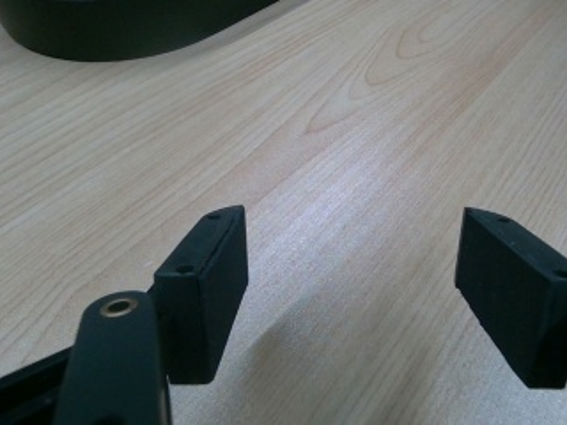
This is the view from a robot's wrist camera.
The depth of the point at column 202, row 105 minus the depth of the point at column 188, row 254 comes out to 4.2 in.
The depth of the point at column 250, row 163 minus the depth of the point at column 335, row 309 comes out to 1.6 in.
The depth of the point at column 339, row 160 minus the depth of the point at column 105, row 321 comes out to 3.7 in.
